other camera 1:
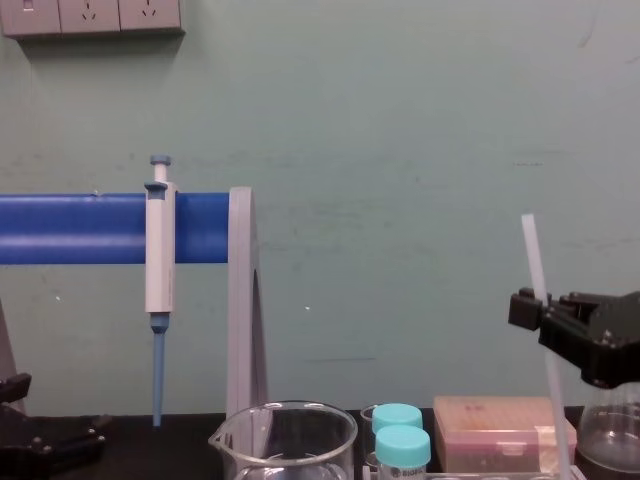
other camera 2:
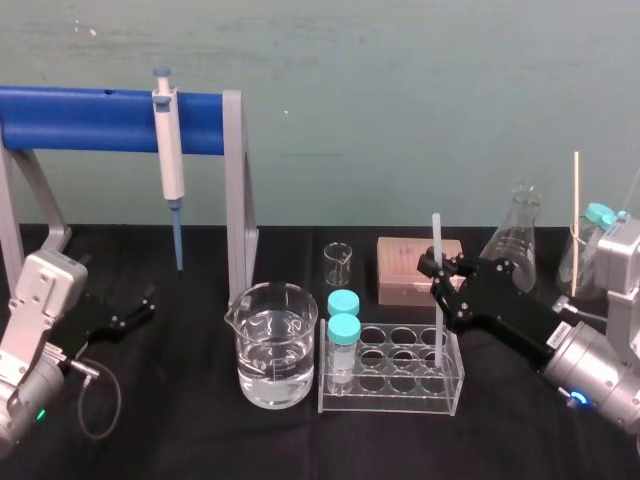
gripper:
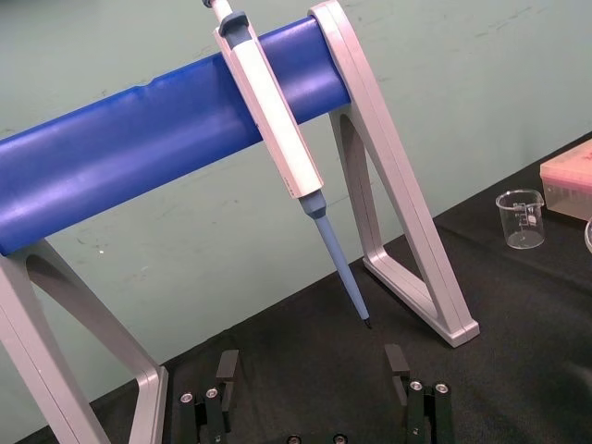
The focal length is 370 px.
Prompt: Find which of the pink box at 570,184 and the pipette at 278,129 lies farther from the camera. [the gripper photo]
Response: the pink box

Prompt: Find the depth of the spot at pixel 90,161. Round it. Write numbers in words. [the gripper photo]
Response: twenty-five centimetres

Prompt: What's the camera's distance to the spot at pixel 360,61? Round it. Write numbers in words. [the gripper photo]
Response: twenty-five centimetres

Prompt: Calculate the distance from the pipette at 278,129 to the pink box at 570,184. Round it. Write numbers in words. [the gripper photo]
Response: twenty-six centimetres

